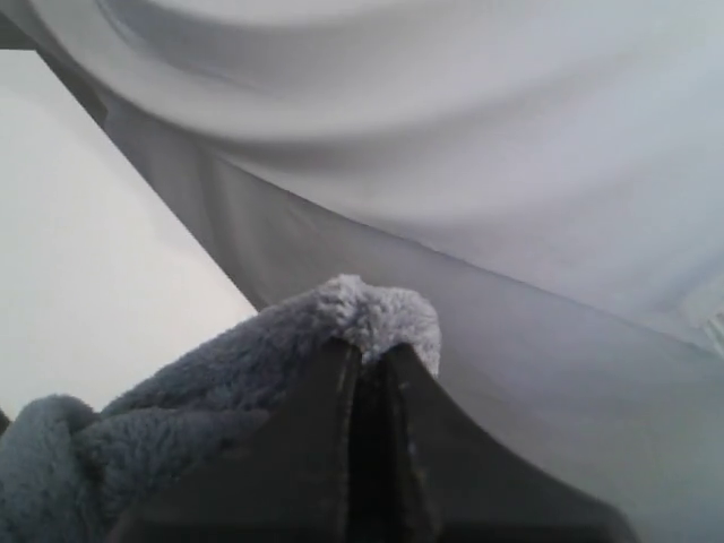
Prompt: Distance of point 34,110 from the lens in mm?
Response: 849 mm

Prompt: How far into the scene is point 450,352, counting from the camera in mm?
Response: 1094 mm

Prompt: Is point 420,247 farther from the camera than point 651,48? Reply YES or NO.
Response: YES

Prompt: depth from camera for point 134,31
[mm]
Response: 1165 mm

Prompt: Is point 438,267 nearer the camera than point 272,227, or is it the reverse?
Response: point 438,267

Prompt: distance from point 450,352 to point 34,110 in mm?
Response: 822 mm

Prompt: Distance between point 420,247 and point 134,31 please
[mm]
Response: 742 mm

